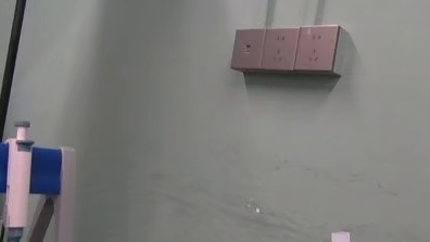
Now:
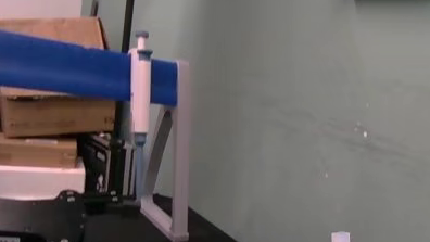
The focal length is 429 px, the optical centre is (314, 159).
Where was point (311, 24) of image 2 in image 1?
[204, 104]
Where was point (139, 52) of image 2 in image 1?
[18, 143]
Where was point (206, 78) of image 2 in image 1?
[94, 151]
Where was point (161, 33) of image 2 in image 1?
[42, 105]
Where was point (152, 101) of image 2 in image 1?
[31, 192]
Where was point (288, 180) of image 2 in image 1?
out of view
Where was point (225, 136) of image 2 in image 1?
[114, 212]
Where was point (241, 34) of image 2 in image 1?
[133, 108]
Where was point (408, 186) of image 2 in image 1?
out of view
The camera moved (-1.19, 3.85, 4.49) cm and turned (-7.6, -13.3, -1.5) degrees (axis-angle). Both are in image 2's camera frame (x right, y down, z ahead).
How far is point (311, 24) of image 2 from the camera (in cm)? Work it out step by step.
Same point in image 1: (204, 104)
Lens distortion: small
With the camera's turn undone = (204, 104) rotated by (7.6, 13.3, 1.5) degrees = (307, 46)
Shift in y = 46 − 24 = 22 px
Pixels from centre = 46 − 159 = -113 px
Depth = (focal length × move down − pixels from centre × move ahead) ÷ shift = (429 × 3.85 − (-113) × 4.49) ÷ 22 = (1651.65 − (-507.37)) ÷ 22 = 2159.02 ÷ 22 = 98.1 cm
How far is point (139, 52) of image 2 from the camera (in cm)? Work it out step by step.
Same point in image 1: (18, 143)
Lens distortion: small
With the camera's turn undone = (18, 143) rotated by (7.6, 13.3, 1.5) degrees = (145, 85)
Shift in y = 85 − 52 = 33 px
Pixels from centre = 85 − 159 = -74 px
Depth = (focal length × move down − pixels from centre × move ahead) ÷ shift = (429 × 3.85 − (-74) × 4.49) ÷ 33 = (1651.65 − (-332.26)) ÷ 33 = 1983.91 ÷ 33 = 60.1 cm
